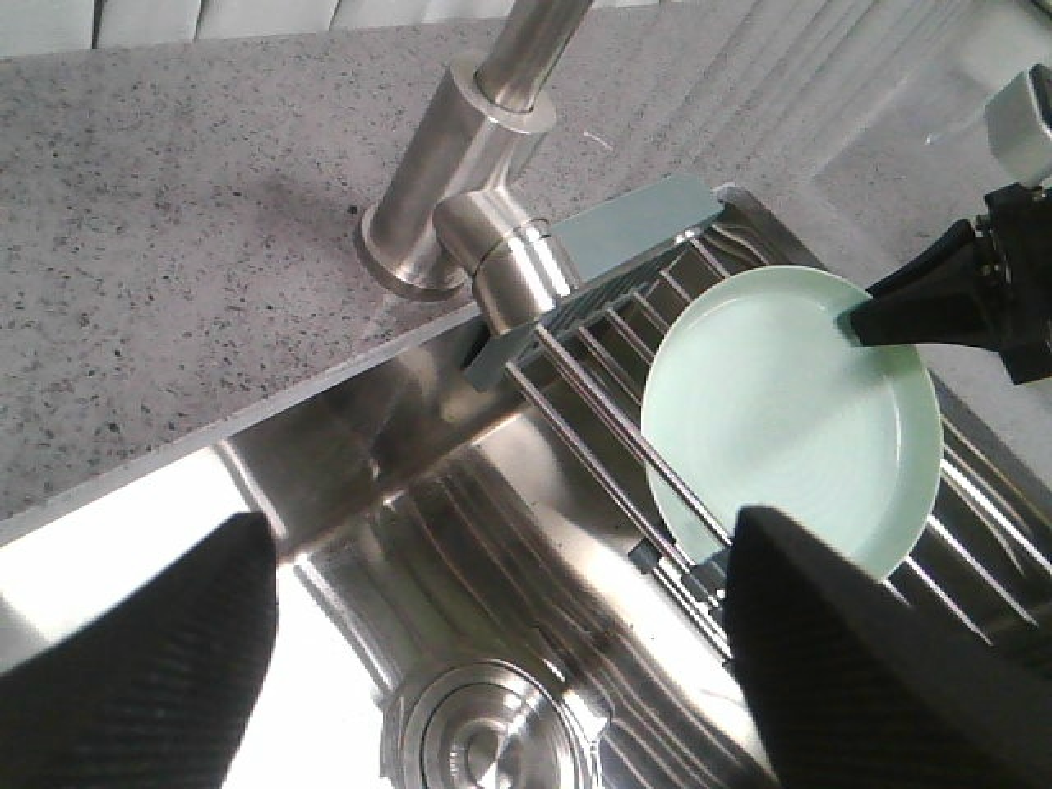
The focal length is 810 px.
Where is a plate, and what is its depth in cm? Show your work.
Pixel: (768, 410)
Edge pixels: (654, 361), (940, 454)
Apparent size = sqrt((940 - 654)**2 + (454 - 361)**2) = 301 px
Actual size ~ 17.2 cm
Depth = focal length * actual size / apparent size = 810 * 17.2 / 301 = 46.3 cm
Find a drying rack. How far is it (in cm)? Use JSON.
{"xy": [977, 567], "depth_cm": 49.6}
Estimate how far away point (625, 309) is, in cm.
53.0
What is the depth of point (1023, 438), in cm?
53.6
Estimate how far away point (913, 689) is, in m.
0.07
